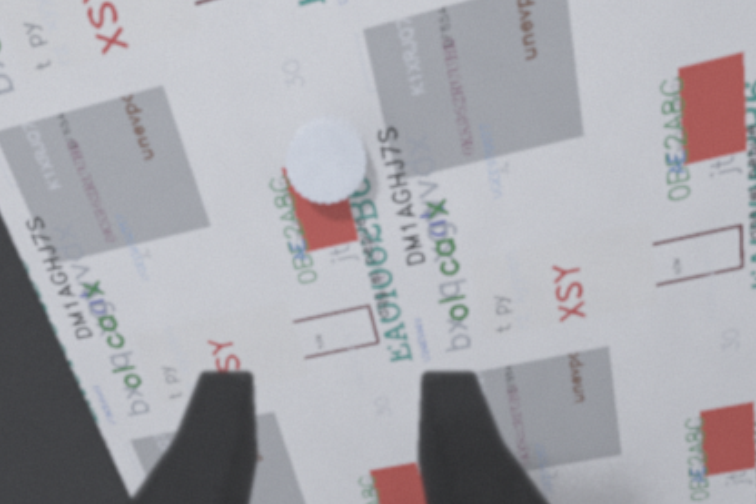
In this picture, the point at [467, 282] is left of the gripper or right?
right
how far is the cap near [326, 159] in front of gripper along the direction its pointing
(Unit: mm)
205 millimeters
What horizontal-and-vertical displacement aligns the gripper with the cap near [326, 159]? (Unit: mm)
left 5 millimeters, up 7 millimeters
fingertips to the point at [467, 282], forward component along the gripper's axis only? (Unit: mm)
230 millimeters
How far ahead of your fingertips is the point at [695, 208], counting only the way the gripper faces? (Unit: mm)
224 millimeters
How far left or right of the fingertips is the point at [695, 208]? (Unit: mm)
right 178 millimeters
